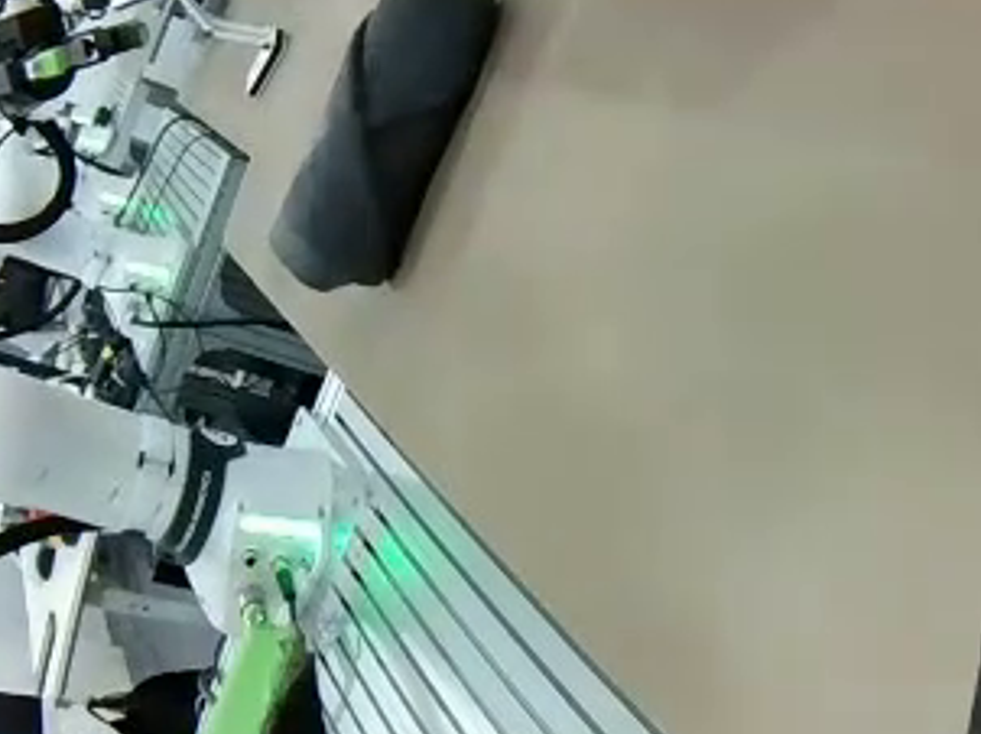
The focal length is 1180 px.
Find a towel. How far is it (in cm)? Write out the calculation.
Pixel: (381, 118)
Edge pixels: (330, 104), (443, 152)
Size in the image = √((443 - 330)² + (152 - 104)²) = 123 px
Physical size ≈ 8.0 cm
Distance = focal length × physical size / size in the image = 1180 × 8.0 / 123 = 76.7 cm
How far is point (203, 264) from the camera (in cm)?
191.1
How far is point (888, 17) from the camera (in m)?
0.45
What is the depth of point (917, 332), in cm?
38.8
